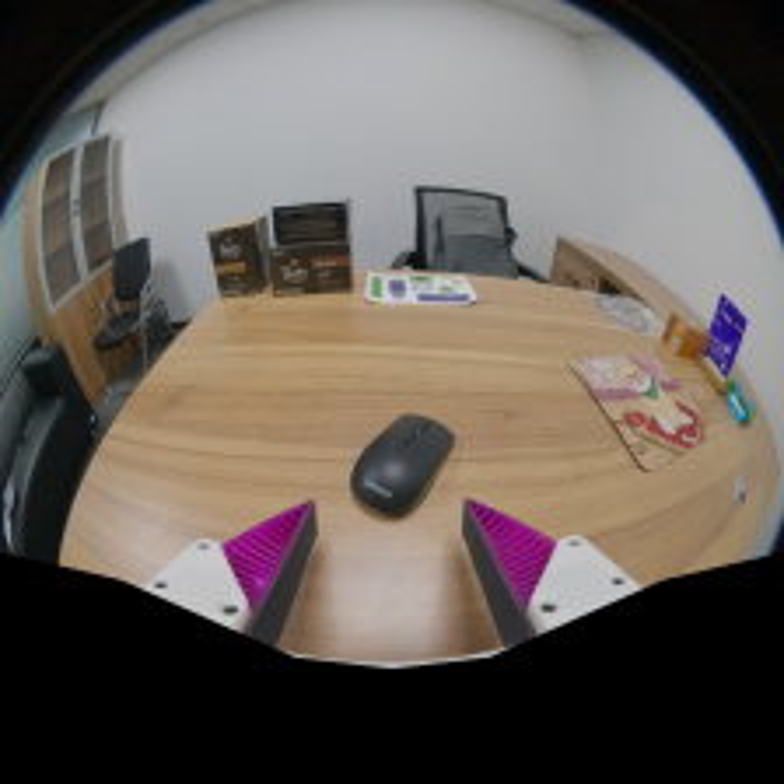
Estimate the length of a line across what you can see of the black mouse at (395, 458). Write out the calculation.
Physical size ≈ 5.3 cm
Opposite edges: (373, 444), (429, 480)
Size in the image = √((429 - 373)² + (480 - 444)²) = 67 px
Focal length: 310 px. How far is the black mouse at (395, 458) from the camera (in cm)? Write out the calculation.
Distance from the camera = focal length × physical size / size in the image = 310 × 5.3 / 67 = 24.5 cm
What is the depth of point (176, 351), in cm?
39.4
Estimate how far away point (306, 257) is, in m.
0.48
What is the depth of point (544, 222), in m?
1.39
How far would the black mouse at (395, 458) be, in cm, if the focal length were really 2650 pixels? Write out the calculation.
Distance from the camera = focal length × physical size / size in the image = 2650 × 5.3 / 67 = 209.6 cm
